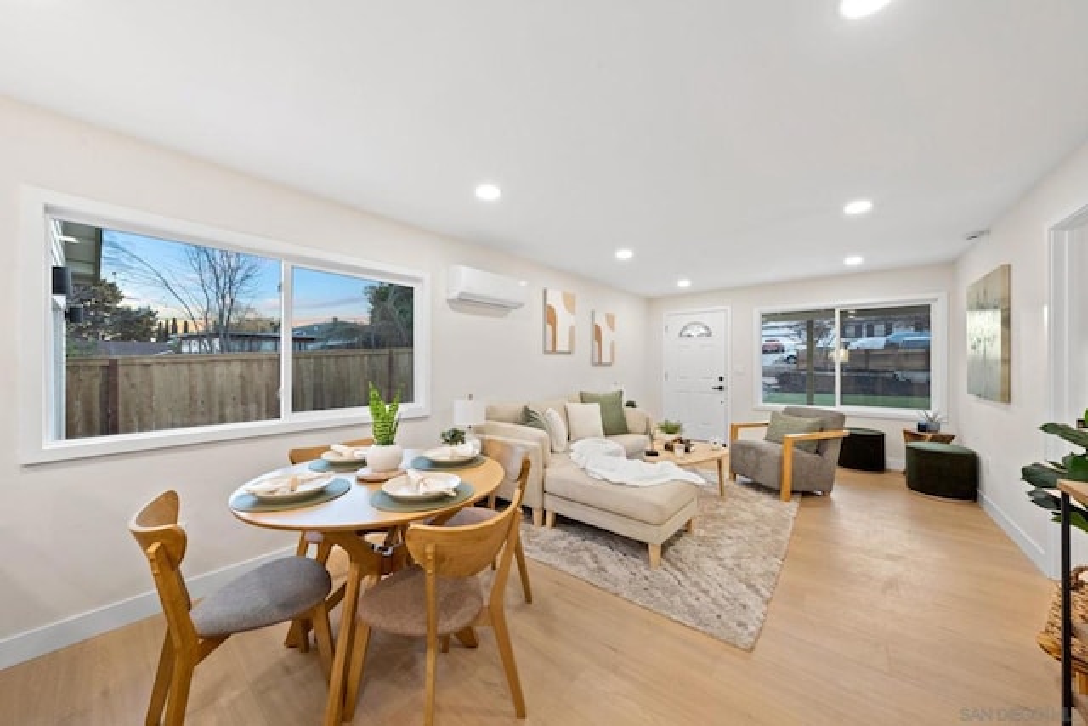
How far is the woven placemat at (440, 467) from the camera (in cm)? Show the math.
Edges: (409, 463), (483, 463)
Actual size ~ 38.5 cm
Size in pixels = 483 - 409 = 74 px
Focal length ~ 400 px
Distance = focal length * actual size / size in pixels = 400 * 38.5 / 74 = 208.1 cm
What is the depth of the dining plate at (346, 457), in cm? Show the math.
Edges: (321, 455), (365, 457)
Actual size ~ 22.9 cm
Size in pixels = sqrt((365 - 321)**2 + (457 - 455)**2) = 44 px
Distance = focal length * actual size / size in pixels = 400 * 22.9 / 44 = 208.2 cm
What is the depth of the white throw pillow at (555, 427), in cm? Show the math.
Edges: (549, 407), (563, 452)
Actual size ~ 42.5 cm
Size in pixels = sqrt((563 - 549)**2 + (452 - 407)**2) = 47 px
Distance = focal length * actual size / size in pixels = 400 * 42.5 / 47 = 361.7 cm
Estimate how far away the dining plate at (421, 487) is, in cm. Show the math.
Edges: (382, 485), (459, 485)
Actual size ~ 30.5 cm
Size in pixels = 459 - 382 = 77 px
Distance = focal length * actual size / size in pixels = 400 * 30.5 / 77 = 158.4 cm
